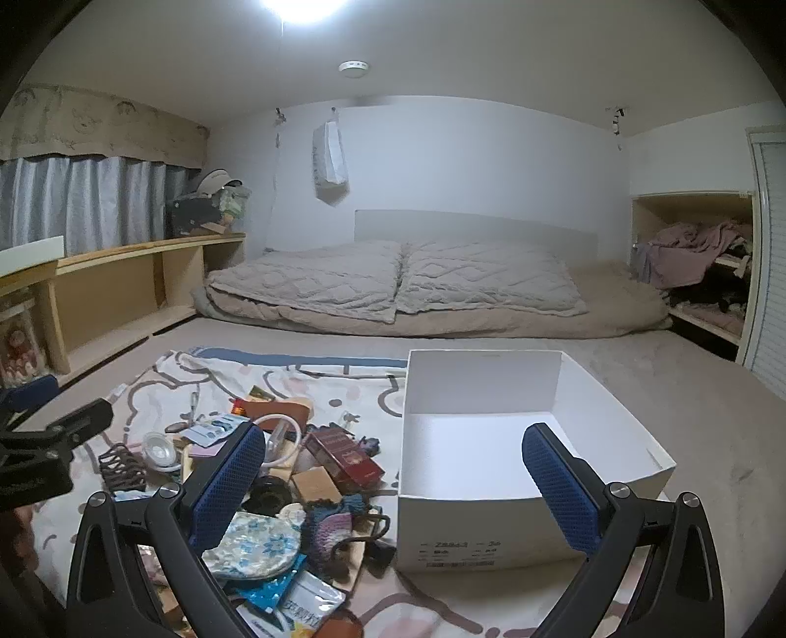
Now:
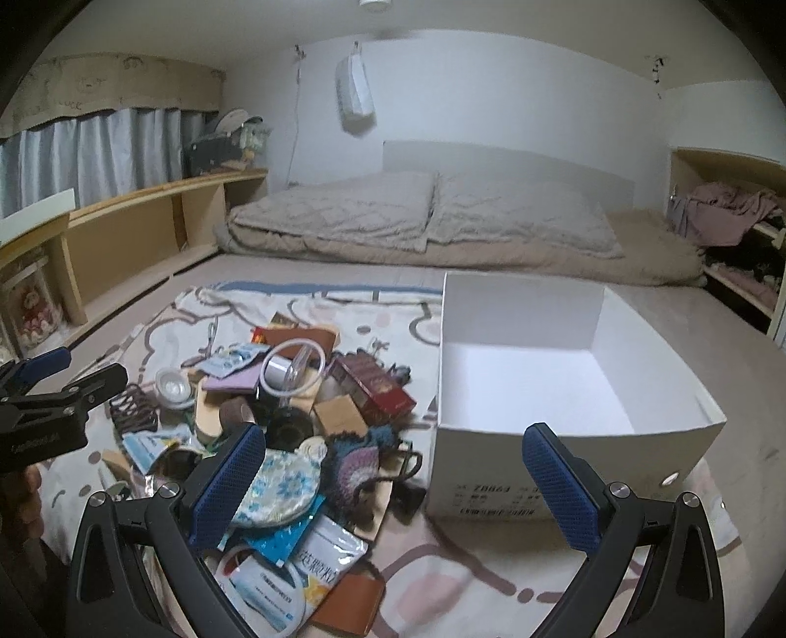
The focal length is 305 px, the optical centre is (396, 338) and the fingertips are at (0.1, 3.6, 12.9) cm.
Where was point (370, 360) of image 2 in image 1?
[341, 434]
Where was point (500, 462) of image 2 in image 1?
[456, 523]
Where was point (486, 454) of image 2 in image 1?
[441, 517]
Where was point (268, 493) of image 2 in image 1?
[256, 551]
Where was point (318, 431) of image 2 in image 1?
[296, 498]
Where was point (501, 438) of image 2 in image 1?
[456, 503]
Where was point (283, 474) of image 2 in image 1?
[268, 536]
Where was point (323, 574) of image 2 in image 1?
[308, 619]
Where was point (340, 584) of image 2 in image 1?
[323, 628]
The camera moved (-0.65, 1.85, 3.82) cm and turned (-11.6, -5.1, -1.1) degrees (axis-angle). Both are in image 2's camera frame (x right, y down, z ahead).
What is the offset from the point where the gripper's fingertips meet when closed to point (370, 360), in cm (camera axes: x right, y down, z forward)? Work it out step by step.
In image 1: (341, 434)
Lens distortion: small
With the camera's turn undone = (341, 434) rotated by (11.6, 5.1, 1.1) degrees = (369, 368)
Shift in y = 368 - 360 = 8 px, too small to triangulate
Depth ~ 35.2 cm
Right of the camera = (x - centre x) * depth / focal length = (370 - 396) * 35.2 / 305 = -3.0 cm
Down from the camera = (y - centre y) * depth / focal length = (360 - 338) * 35.2 / 305 = 2.5 cm
From the fingertips = (right, down, depth) - fingertips = (-3.0, 2.5, 35.2) - (0.1, 3.6, 12.9) = (-3.1, -1.1, 22.3) cm
Between the fingers? no
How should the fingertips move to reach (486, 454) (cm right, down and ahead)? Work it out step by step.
In image 1: (441, 517)
Lens distortion: large, but it mostly cancels out here
With the camera's turn undone = (441, 517) rotated by (11.6, 5.1, 1.1) degrees = (461, 445)
Shift in x = 461 - 486 = -25 px
Pixels from centre = 461 - 396 = 65 px
Depth = (focal length * move right - pixels from centre * move ahead) / shift = (305 * (-0.65) - 65 * 3.82) / (-25) = (-198.25 - 248.3) / (-25) = -446.55 / (-25) = 17.9 cm
Right of the camera ~ 5.8 cm
Down from the camera ~ 7.4 cm
From the fingertips = (right, down, depth) - fingertips = (5.8, 7.4, 17.9) - (0.1, 3.6, 12.9) = (5.7, 3.8, 5.0) cm
Between the fingers? no
